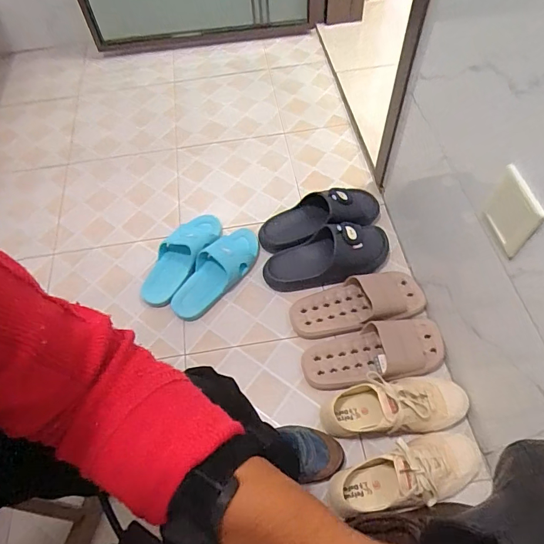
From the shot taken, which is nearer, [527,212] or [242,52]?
[527,212]

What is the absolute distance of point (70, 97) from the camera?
1.545 meters

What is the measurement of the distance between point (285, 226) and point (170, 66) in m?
0.933

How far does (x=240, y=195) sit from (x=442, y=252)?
1.647 ft

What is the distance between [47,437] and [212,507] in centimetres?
13.5

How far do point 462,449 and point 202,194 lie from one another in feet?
2.666

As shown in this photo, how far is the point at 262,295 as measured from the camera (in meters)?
0.899

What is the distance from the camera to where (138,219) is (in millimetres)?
1052

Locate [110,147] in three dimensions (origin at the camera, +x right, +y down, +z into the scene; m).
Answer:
(-0.501, -0.386, 1.274)

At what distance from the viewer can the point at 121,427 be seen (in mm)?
267

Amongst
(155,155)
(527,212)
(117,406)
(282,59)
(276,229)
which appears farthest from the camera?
(282,59)

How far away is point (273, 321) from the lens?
86.1 cm

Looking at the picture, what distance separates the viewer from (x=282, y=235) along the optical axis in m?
0.943

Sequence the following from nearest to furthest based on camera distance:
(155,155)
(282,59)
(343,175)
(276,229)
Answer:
(276,229) → (343,175) → (155,155) → (282,59)

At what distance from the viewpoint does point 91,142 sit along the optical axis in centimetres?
127.8

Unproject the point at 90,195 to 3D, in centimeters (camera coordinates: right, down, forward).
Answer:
(-49.0, -20.7, 111.2)

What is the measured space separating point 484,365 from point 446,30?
0.595m

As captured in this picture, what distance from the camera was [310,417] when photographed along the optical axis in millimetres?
748

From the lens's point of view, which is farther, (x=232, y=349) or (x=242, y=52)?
(x=242, y=52)

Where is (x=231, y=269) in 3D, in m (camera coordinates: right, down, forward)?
(-0.090, -0.005, 0.912)

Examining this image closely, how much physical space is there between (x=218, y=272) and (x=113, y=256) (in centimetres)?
28.8

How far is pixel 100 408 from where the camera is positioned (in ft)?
0.876

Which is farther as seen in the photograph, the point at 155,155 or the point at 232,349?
the point at 155,155
